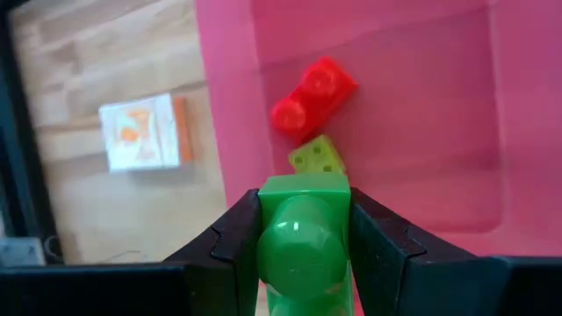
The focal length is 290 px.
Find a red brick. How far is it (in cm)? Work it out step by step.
Pixel: (313, 95)
Edge pixels: (282, 134), (341, 68)
Apparent size = sqrt((341 - 282)^2 + (134 - 68)^2) = 89 px
Physical size: about 6.1 cm
Distance from the camera = focal length * physical size / apparent size = 290 * 6.1 / 89 = 19.9 cm
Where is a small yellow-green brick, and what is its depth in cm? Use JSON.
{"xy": [316, 158], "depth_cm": 21.4}
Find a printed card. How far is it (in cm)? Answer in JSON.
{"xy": [145, 132], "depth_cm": 27.4}
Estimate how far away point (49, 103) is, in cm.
34.5
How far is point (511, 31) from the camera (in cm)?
18.1
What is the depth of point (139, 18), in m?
0.279
